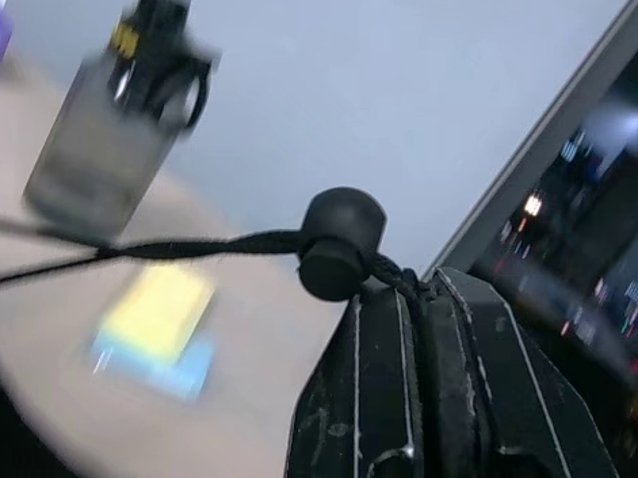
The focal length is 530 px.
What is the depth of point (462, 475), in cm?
6.1
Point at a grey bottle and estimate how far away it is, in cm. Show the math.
Pixel: (122, 117)
Opposite edges: (76, 79), (171, 144)
Span in the image = √((171 − 76)² + (144 − 79)²) = 115 px
True span ≈ 8.5 cm
Depth = focal length × true span / span in the image = 530 × 8.5 / 115 = 39.2 cm
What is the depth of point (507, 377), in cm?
6.5
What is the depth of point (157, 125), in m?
0.390
